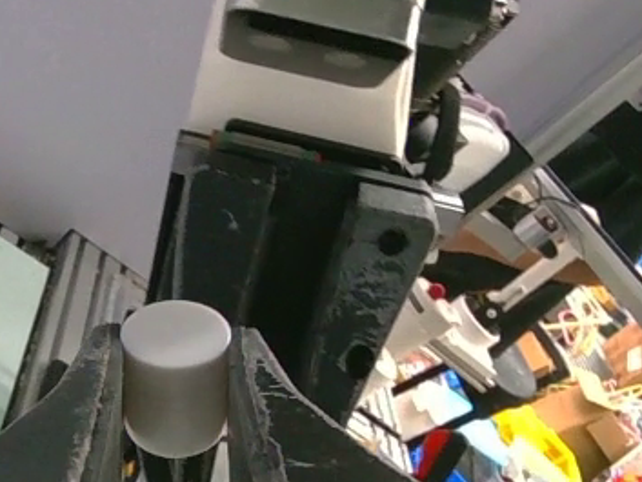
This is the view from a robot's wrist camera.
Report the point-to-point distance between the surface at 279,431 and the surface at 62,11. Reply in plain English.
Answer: That's roughly 74.1 cm.
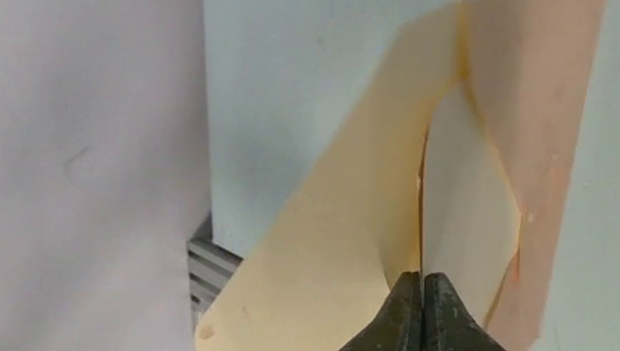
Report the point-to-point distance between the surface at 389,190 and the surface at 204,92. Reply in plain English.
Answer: That's roughly 58.9 cm.
